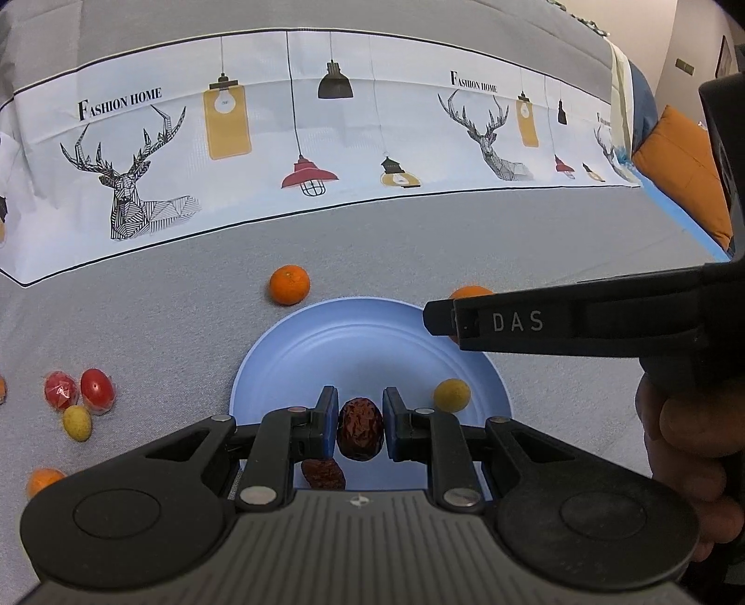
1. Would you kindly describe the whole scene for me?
A black gripper is holding a wrinkled, dark red item above a light blue plate on a grey surface, with small orange, red and yellow-green fruits on and around the plate. Behind it runs a white strip printed with deer and hanging lamps. A hand is visible on the right, and an orange cushion sits in the background.
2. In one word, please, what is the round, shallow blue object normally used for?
Serving
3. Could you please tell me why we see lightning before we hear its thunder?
Light travels much faster through air than sound does, so the flash reaches us first.
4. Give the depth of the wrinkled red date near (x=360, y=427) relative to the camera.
130mm.
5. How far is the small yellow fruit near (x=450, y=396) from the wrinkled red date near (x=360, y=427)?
132mm.
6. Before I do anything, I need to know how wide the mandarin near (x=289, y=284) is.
39mm.
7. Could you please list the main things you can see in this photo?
I can see a black gripper, a hand, a round plate, several small fruits, a grey surface, a printed banner and an orange cushion.
